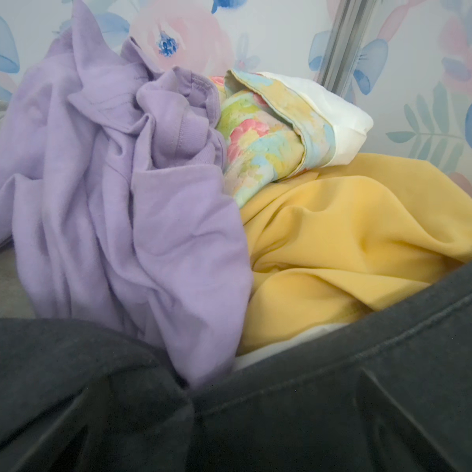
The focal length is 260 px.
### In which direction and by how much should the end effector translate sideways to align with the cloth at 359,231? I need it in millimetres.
83mm right

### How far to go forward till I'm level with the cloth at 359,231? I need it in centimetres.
About 9.1cm

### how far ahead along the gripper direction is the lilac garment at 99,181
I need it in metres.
About 0.092m

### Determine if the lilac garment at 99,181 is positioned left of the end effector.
Yes

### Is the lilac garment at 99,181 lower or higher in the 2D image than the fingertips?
Higher

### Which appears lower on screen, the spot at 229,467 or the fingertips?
The spot at 229,467

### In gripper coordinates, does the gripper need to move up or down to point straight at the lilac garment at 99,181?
Up

